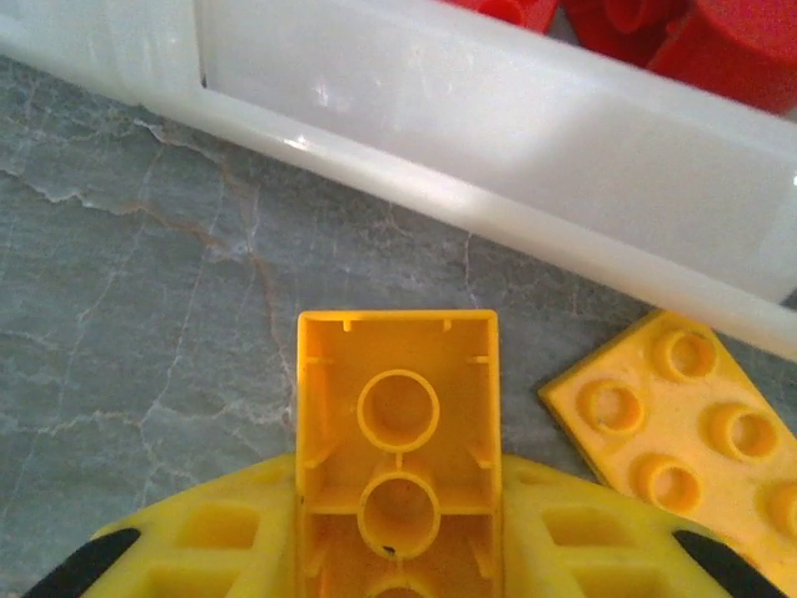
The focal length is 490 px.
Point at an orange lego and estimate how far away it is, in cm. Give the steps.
Position in the image: (400, 432)
Edge pixels: (297, 454), (499, 454)
Size in the image = 499 - 297 = 202 px
Actual size: about 3.1 cm
Depth = focal length * actual size / size in the image = 490 * 3.1 / 202 = 7.5 cm
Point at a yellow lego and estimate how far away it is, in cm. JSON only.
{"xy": [665, 416], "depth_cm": 8.6}
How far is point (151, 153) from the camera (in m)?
0.110
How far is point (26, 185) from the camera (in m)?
0.110
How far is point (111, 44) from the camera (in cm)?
7.2
